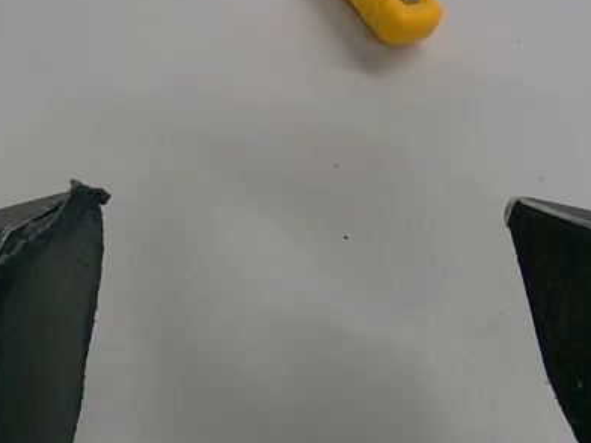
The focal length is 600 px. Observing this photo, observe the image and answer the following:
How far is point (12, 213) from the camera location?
0.077m

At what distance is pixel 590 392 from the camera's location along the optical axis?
0.253 ft

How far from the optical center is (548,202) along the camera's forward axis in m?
0.095

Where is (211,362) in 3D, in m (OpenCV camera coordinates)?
(-0.018, 0.030, 0.124)

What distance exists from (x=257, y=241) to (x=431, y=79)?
2.61 inches

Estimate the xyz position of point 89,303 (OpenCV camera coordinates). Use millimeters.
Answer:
(-32, 13, 89)

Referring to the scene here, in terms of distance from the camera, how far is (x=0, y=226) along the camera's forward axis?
69 mm

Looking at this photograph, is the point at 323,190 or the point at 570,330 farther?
the point at 323,190

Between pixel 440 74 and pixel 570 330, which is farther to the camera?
pixel 440 74

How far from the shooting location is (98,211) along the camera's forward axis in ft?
0.318

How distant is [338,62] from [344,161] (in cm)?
3.3

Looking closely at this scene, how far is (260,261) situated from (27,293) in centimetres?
7.6

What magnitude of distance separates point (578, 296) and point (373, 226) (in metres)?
0.064

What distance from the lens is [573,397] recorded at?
0.081 m

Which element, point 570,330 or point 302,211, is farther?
point 302,211

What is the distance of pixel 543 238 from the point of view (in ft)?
0.296

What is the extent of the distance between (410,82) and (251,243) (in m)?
0.063

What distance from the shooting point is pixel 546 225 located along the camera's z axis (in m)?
0.089

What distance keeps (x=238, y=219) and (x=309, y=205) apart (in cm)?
1.8

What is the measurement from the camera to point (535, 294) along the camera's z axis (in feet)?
0.302

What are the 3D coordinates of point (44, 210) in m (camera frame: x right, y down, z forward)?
(-0.034, -0.002, 0.079)
